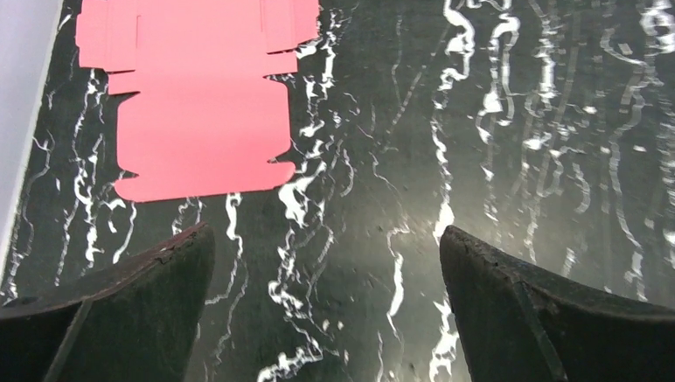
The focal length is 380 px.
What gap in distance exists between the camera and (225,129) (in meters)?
0.336

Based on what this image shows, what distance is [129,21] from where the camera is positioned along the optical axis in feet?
1.186

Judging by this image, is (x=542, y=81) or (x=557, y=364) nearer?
(x=557, y=364)

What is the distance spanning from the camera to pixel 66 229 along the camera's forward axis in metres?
0.332

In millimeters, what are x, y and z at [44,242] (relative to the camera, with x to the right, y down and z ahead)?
(-263, 46, 331)

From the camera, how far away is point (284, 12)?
35.1 centimetres

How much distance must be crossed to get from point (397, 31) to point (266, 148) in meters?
0.159

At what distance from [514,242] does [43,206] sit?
0.412 metres

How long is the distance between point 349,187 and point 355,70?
0.351ft

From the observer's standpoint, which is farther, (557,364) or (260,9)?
(260,9)

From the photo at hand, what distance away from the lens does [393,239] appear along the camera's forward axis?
30.9cm

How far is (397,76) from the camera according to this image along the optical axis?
1.097 feet

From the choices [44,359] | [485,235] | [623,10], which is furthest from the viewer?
[623,10]

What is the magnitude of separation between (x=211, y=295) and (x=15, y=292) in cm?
17.9

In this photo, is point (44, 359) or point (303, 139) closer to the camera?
point (44, 359)

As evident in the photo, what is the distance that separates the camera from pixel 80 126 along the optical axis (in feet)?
1.144

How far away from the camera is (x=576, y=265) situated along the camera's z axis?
0.295 metres

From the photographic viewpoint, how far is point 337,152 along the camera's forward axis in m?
0.326

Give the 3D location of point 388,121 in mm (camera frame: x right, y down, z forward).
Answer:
(44, -60, 327)

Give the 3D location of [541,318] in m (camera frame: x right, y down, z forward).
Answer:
(0.042, 0.026, 0.079)

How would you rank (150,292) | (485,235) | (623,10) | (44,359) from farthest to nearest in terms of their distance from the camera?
(623,10) → (485,235) → (150,292) → (44,359)

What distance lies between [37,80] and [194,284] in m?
0.366

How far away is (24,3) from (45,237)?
23.6 centimetres
